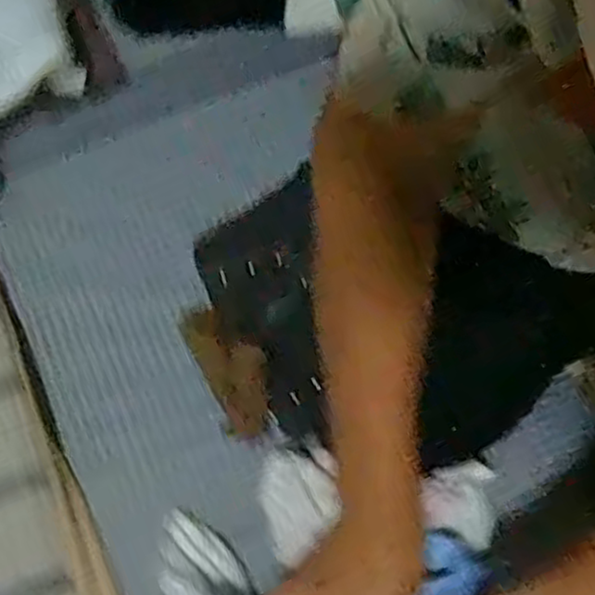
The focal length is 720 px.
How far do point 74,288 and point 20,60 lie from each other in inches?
7.84

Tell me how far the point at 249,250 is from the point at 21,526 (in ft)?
0.91

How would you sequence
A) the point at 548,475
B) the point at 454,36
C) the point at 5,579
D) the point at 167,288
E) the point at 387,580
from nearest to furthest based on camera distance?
the point at 454,36
the point at 387,580
the point at 5,579
the point at 548,475
the point at 167,288

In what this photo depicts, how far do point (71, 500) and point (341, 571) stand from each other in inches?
8.69

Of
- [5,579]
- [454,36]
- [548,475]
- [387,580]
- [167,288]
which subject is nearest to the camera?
[454,36]

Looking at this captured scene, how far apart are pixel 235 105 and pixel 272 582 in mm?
407

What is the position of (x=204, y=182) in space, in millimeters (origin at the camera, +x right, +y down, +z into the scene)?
(-89, -109, 668)

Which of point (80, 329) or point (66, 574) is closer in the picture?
point (66, 574)

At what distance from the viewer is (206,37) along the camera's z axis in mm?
628

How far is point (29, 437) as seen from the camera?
55.9 cm

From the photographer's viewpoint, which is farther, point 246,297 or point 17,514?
point 246,297

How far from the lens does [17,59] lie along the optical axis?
1.807ft

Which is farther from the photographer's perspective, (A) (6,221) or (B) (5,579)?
(A) (6,221)

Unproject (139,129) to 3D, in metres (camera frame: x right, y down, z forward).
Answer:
(-0.145, -0.153, 0.642)

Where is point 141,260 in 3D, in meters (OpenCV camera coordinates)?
(-0.146, -0.034, 0.658)

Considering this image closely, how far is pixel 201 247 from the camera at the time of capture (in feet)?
1.97

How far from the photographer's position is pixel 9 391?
57.0 centimetres

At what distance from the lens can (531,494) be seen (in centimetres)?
59.1

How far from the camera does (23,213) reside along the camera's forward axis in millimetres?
617

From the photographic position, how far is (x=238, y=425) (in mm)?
578

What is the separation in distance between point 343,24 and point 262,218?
0.33m

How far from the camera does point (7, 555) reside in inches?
20.57

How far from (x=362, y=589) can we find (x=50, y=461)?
0.855ft
